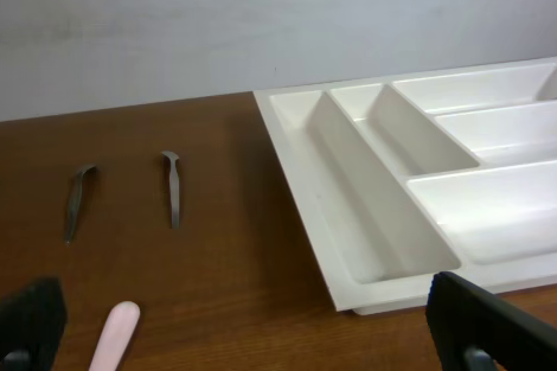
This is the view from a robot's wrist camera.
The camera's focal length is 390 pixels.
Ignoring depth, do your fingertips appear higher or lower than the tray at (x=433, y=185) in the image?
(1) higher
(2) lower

2

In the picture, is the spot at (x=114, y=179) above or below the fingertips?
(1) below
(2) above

2

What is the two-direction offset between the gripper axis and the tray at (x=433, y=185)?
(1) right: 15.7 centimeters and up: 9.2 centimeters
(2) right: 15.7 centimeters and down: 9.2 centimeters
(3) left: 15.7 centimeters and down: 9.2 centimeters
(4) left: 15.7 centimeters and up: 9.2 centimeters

2

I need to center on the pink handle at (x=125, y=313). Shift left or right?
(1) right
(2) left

2

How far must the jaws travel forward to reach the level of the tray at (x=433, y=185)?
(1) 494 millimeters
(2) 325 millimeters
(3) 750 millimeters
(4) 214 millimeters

4

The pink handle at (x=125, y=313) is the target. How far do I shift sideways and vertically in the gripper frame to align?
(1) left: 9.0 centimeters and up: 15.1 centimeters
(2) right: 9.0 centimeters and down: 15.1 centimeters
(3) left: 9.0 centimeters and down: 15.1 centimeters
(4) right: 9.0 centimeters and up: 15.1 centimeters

3

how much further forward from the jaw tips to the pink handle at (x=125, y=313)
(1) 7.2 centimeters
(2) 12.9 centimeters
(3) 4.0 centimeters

2

